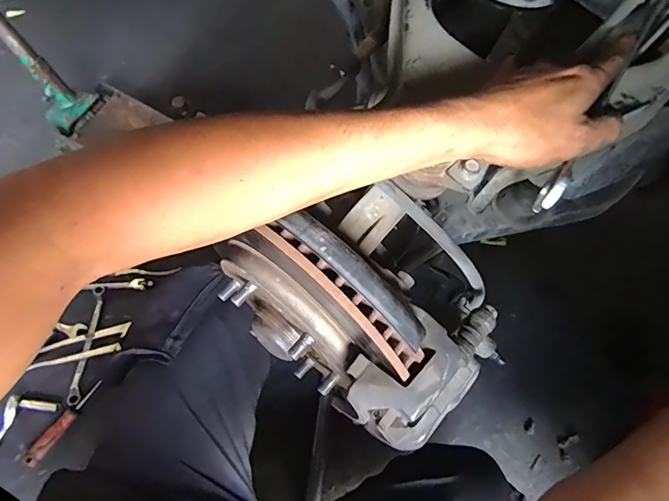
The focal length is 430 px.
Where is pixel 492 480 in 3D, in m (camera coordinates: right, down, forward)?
(0.219, 0.319, 0.592)

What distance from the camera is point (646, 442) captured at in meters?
0.311

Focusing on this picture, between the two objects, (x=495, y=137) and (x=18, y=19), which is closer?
(x=495, y=137)

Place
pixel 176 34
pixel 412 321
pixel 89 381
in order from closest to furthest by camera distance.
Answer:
pixel 412 321, pixel 89 381, pixel 176 34

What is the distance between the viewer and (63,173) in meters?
0.218

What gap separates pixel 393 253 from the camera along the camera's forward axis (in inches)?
21.60

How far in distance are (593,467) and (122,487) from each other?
0.491 m

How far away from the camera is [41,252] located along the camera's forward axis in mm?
207

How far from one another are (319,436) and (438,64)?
66.8cm

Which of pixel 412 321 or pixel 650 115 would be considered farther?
pixel 650 115

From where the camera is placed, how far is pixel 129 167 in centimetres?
22.2

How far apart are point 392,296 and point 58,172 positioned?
0.212m

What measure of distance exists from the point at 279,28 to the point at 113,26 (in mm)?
520

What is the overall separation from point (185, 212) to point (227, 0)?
1402mm

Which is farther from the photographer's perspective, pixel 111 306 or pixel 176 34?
pixel 176 34

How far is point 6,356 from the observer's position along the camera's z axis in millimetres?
199

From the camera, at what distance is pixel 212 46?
144.9 cm

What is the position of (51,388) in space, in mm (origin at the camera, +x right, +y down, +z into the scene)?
(-553, 271, 837)

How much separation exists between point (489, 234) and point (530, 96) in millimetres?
304

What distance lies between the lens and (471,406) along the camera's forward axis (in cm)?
85.5

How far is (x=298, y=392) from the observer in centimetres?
79.5

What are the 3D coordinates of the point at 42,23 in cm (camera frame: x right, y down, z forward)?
(-81.9, -63.5, 120.0)

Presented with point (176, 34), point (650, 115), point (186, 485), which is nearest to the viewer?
point (650, 115)
